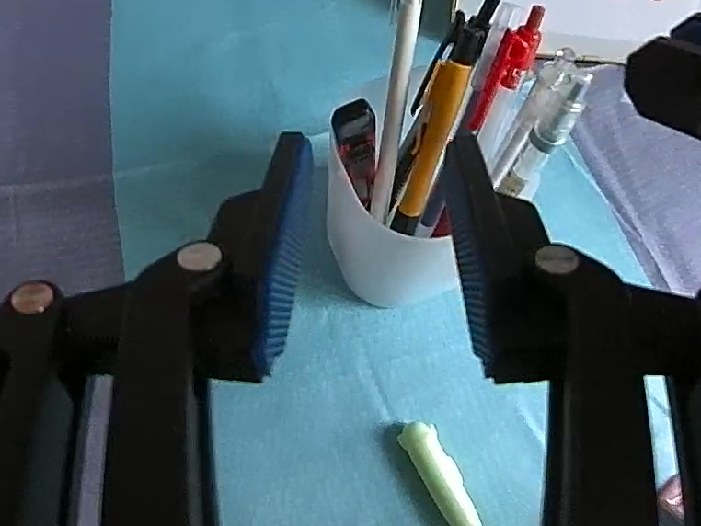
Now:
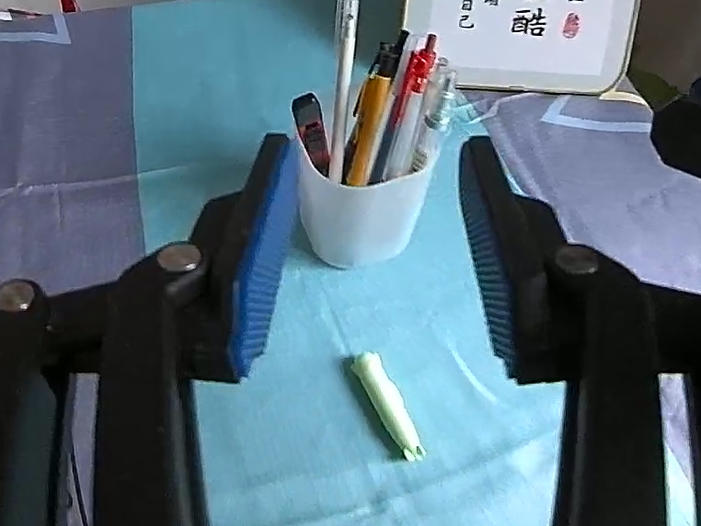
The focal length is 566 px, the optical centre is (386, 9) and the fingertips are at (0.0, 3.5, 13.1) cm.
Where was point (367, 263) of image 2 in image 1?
[415, 300]
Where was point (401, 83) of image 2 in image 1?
[487, 72]
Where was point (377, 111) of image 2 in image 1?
[450, 112]
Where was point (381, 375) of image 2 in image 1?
[436, 449]
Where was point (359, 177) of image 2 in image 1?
[415, 200]
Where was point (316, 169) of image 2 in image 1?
[354, 192]
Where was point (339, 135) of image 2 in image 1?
[390, 136]
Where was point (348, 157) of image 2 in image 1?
[401, 170]
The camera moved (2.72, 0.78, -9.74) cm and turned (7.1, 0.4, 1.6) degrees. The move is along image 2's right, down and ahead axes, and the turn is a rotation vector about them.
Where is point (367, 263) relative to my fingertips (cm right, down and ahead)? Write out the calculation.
Same point in image 1: (415, 300)
Lens distortion: noticeable, but triangulation still works here
With the camera's turn undone = (415, 300) rotated by (-7.1, -0.4, -1.6) degrees = (423, 394)
Shift in y = 394 - 263 = 131 px
Pixels from centre = 394 - 9 = 385 px
Depth = (focal length * move down - pixels from centre * move ahead) / shift = (566 * 0.78 - 385 * (-9.74)) / 131 = (441.48 - (-3749.9)) / 131 = 4191.38 / 131 = 32.0 cm
Right of the camera ≈ -1.1 cm
Down from the camera ≈ 15.5 cm
From the fingertips = (right, down, depth) - fingertips = (-1.1, 15.5, 32.0) - (0.0, 3.5, 13.1) = (-1.1, 12.0, 18.9) cm
Is that point where the fingertips would close? no
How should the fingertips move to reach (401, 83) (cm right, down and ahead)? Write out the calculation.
Same point in image 1: (487, 72)
Lens distortion: small
With the camera's turn undone = (487, 72) rotated by (-7.1, -0.4, -1.6) degrees = (488, 141)
Shift in x = 488 - 401 = 87 px
Pixels from centre = 488 - 386 = 102 px
Depth = (focal length * move right - pixels from centre * move ahead) / shift = (566 * 2.72 - 102 * (-9.74)) / 87 = (1539.52 - (-993.48)) / 87 = 2533 / 87 = 29.1 cm
Right of the camera = (x - centre x) * depth / focal length = (401 - 386) * 29.1 / 566 = 0.8 cm
Down from the camera = (y - centre y) * depth / focal length = (83 - 9) * 29.1 / 566 = 3.8 cm
From the fingertips = (right, down, depth) - fingertips = (0.8, 3.8, 29.1) - (0.0, 3.5, 13.1) = (0.8, 0.3, 16.0) cm
Is that point where the fingertips would close? no
